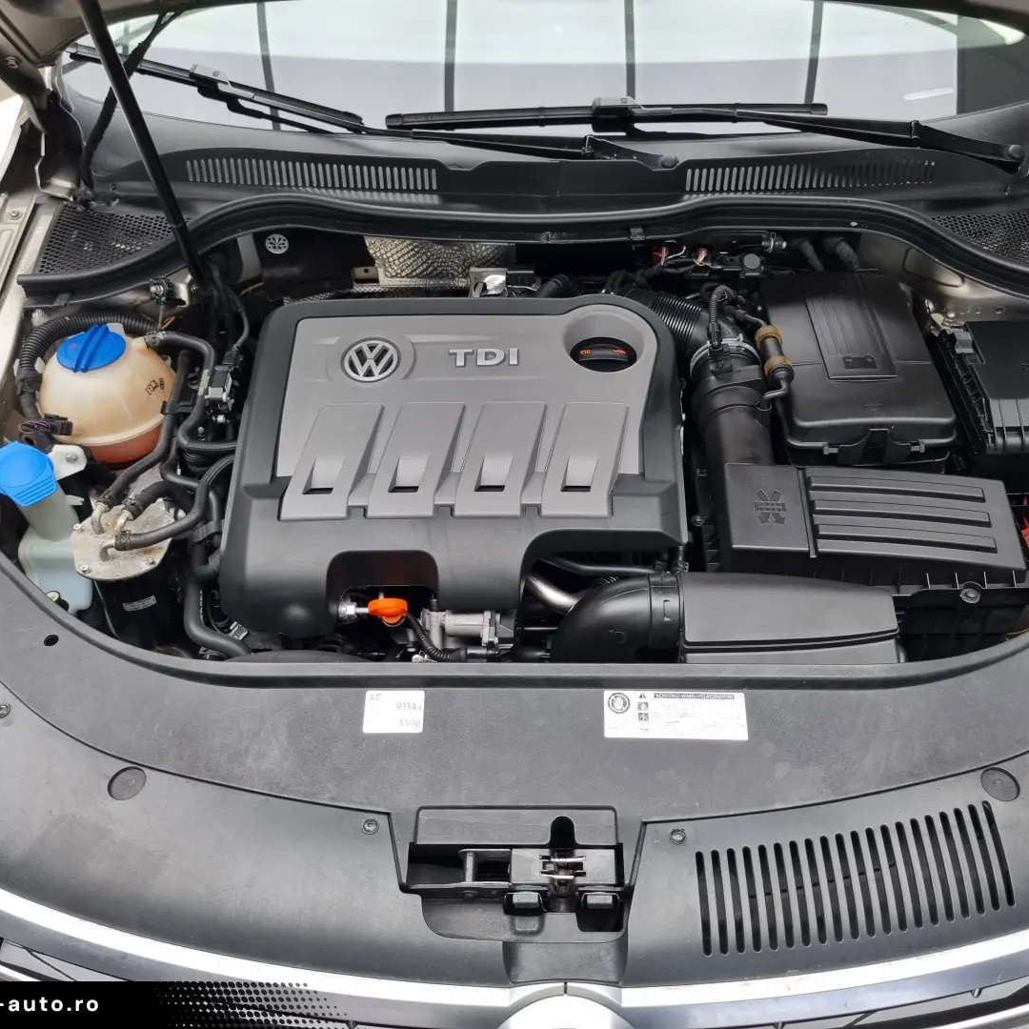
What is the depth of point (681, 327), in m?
1.225
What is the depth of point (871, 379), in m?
1.205
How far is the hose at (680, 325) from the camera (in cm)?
126.0
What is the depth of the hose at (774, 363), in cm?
118.0
